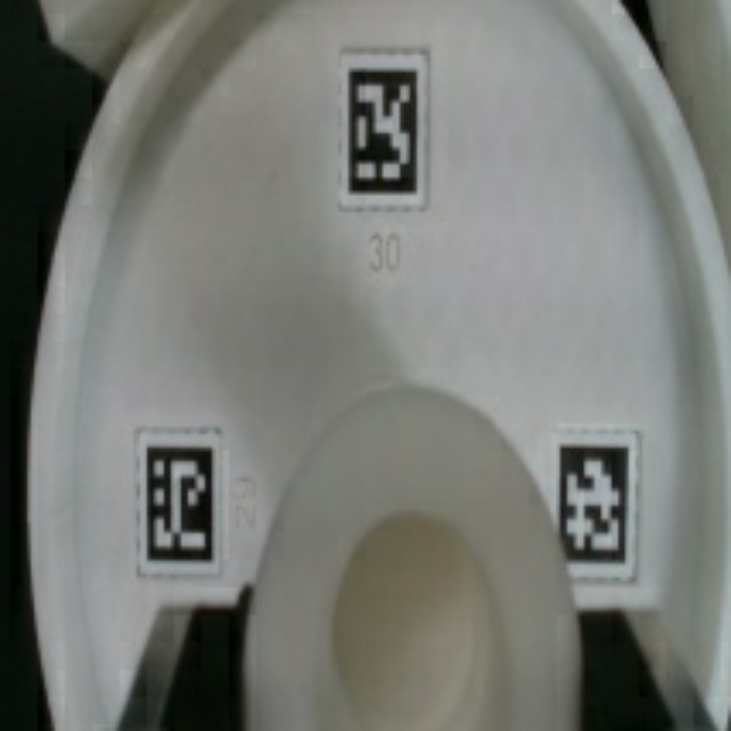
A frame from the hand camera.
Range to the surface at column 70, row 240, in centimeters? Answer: 15.0 cm
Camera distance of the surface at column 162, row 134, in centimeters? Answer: 15.5 cm
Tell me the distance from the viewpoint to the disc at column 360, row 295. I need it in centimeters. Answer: 15.8 cm
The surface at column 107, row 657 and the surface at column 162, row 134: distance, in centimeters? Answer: 8.8 cm
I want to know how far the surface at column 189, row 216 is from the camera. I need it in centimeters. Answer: 15.8 cm
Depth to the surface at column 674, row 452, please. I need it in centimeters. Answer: 15.7 cm
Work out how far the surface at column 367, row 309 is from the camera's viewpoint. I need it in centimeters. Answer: 15.9 cm
